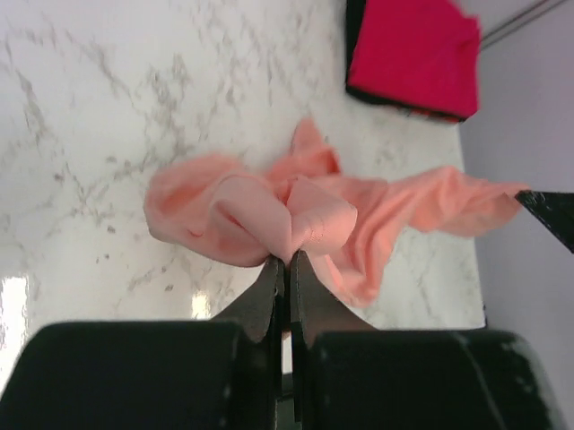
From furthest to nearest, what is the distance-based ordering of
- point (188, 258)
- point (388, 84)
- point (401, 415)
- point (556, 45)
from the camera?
point (556, 45) > point (388, 84) > point (188, 258) > point (401, 415)

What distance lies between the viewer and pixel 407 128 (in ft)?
2.49

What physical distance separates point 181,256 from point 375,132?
452 mm

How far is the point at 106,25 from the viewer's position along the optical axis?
476mm

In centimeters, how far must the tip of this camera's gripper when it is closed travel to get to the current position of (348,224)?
4.0

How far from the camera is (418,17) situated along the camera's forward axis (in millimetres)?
663

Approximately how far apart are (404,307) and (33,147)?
2.080ft

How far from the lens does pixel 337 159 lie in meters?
0.64

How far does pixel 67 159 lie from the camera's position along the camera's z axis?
42.7 centimetres

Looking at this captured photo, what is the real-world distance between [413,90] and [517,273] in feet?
1.59

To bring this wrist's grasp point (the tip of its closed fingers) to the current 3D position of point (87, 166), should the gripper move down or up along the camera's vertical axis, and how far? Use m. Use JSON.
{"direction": "up", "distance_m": 0.081}

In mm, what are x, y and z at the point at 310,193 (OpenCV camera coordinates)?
(9, -11, 169)

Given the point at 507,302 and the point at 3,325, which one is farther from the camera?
the point at 507,302

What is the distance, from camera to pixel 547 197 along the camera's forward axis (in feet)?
1.22

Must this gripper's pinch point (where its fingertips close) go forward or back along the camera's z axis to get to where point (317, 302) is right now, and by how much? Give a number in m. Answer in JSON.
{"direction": "back", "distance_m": 0.060}

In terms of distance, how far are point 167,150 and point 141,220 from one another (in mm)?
106

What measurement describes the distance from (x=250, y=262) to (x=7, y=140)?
40.5 cm

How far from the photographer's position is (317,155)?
57.8cm

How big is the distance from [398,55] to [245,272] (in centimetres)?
48.9

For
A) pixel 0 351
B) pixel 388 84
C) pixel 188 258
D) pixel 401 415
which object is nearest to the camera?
pixel 401 415

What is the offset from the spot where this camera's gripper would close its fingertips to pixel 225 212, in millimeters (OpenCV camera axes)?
(-30, -20, 18)

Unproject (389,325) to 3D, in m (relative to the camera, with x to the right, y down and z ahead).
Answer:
(0.180, 0.202, 0.644)

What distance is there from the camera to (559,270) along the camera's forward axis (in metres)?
0.72

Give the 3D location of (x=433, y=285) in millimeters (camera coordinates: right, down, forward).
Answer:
(292, 143, 721)

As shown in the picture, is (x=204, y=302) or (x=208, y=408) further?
(x=204, y=302)

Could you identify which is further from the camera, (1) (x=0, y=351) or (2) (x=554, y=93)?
(2) (x=554, y=93)

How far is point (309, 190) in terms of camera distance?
0.556ft
